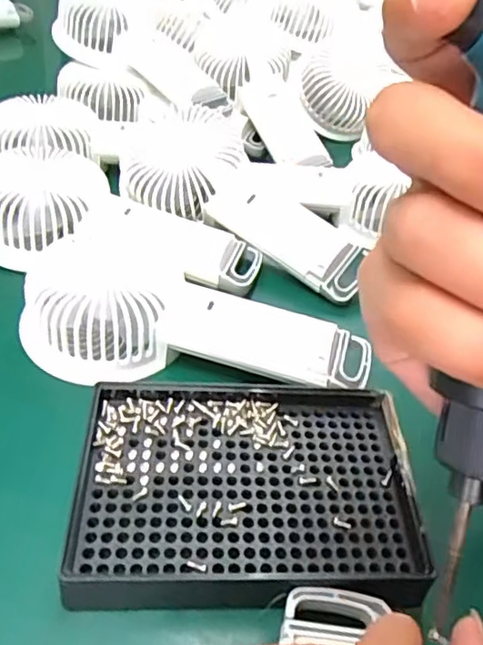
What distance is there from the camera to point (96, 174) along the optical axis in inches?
15.03

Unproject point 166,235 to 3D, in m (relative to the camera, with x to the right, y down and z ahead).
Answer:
(-0.045, -0.052, 0.358)

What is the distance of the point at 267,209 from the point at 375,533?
20.3 centimetres

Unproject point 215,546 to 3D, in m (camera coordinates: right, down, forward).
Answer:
(-0.010, 0.086, 0.237)

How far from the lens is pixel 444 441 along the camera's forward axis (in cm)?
15.6

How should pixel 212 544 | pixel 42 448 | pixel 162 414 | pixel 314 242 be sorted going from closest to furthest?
1. pixel 212 544
2. pixel 162 414
3. pixel 314 242
4. pixel 42 448

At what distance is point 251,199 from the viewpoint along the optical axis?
1.214 ft

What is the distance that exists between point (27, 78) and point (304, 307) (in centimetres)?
49.8

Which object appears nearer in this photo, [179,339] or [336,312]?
[179,339]

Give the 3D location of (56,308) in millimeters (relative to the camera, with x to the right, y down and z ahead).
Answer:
(-90, -7, 294)

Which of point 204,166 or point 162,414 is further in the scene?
point 204,166

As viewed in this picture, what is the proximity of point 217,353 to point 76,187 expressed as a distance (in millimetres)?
152

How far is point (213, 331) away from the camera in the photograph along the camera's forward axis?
298mm

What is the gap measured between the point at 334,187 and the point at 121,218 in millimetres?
150

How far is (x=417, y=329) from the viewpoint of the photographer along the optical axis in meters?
0.139

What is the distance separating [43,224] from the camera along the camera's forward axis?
350 millimetres

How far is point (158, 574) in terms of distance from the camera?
0.746 ft

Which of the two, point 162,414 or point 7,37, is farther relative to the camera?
point 7,37

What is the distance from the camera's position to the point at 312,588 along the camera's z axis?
0.735 feet

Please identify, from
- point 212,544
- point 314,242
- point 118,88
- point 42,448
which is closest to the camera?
point 212,544

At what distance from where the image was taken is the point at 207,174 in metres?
0.371

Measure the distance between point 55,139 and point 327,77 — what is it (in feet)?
0.753

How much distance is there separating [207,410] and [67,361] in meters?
0.077
